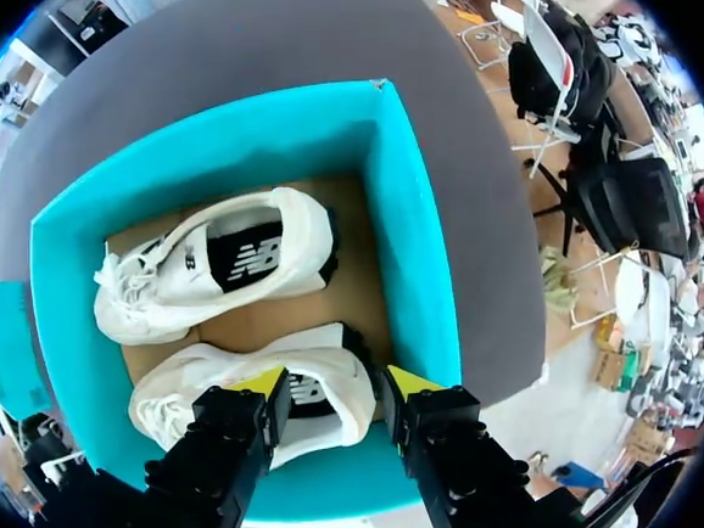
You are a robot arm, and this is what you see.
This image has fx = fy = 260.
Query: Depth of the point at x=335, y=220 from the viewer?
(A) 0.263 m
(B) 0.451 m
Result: A
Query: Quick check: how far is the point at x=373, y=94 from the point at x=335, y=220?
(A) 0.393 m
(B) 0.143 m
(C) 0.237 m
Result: B
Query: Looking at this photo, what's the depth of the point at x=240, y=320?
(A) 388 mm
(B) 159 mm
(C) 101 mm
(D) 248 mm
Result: D
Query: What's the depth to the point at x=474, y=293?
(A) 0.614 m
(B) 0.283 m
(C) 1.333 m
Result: B
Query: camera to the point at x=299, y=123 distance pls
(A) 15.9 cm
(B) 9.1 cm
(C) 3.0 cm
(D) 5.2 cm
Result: A
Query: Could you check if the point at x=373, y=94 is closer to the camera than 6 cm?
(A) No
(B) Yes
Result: A
